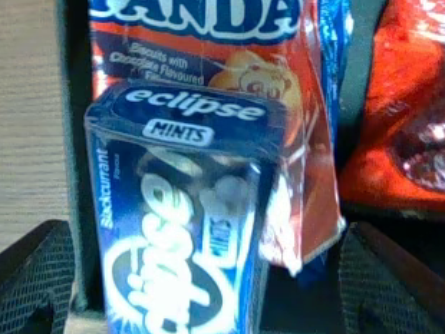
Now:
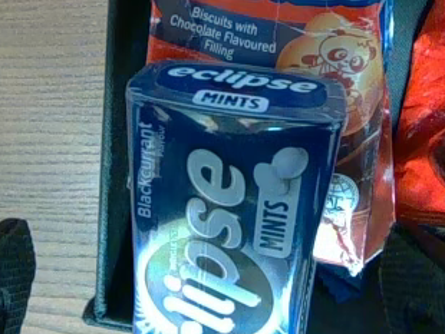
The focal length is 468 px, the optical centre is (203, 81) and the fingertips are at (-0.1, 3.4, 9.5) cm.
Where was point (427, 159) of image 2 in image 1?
[384, 149]
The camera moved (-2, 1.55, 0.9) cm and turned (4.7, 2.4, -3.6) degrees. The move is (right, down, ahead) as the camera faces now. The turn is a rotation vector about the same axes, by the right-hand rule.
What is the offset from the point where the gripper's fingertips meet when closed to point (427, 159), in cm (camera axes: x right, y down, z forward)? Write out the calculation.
In image 1: (384, 149)
Lens distortion: small
Corrected for the turn = (384, 149) rotated by (-4.7, -2.4, 3.6) degrees = (359, 198)
Parallax in x = 359 - 427 = -68 px
Pixels from centre = 359 - 203 = 156 px
Depth = (focal length * move right - pixels from centre * move ahead) / parallax = (468 * (-2) - 156 * 0.9) / (-68) = (-936 - 140.4) / (-68) = -1076.4 / (-68) = 15.8 cm
Right of the camera = (x - centre x) * depth / focal length = (427 - 203) * 15.8 / 468 = 7.6 cm
Down from the camera = (y - centre y) * depth / focal length = (159 - 81) * 15.8 / 468 = 2.6 cm
From the fingertips = (right, down, depth) - fingertips = (7.6, 2.6, 15.8) - (-0.1, 3.4, 9.5) = (7.7, -0.8, 6.3) cm
Would the fingertips close on that exact spot? no
